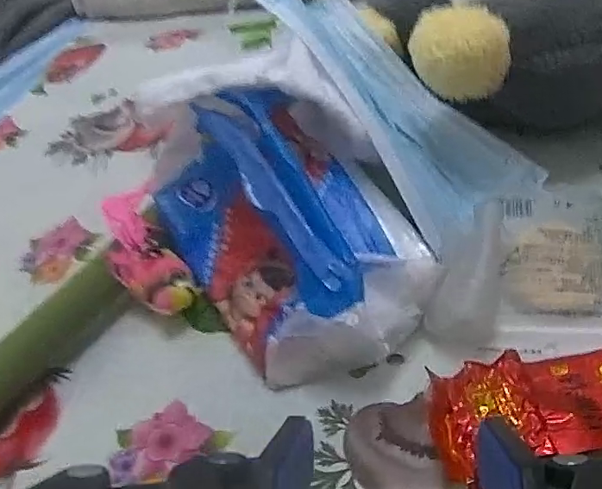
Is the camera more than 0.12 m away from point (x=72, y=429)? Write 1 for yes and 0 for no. 1
